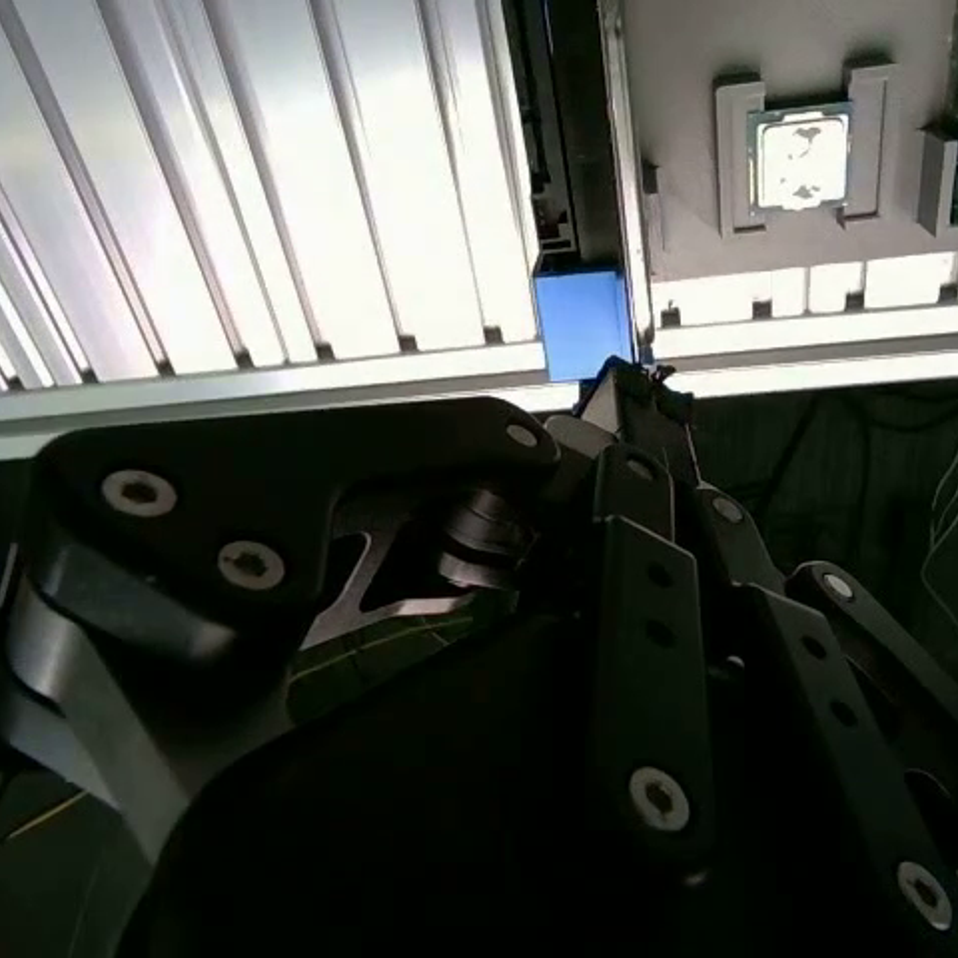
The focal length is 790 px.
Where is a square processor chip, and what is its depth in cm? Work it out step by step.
Position in the image: (799, 148)
Opposite edges: (799, 108), (799, 210)
Apparent size = 210 − 108 = 102 px
Physical size ≈ 3.5 cm
Distance = focal length × physical size / apparent size = 790 × 3.5 / 102 = 27.1 cm
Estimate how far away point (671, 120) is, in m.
0.293
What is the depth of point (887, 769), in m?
0.079
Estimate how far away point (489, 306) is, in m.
0.345
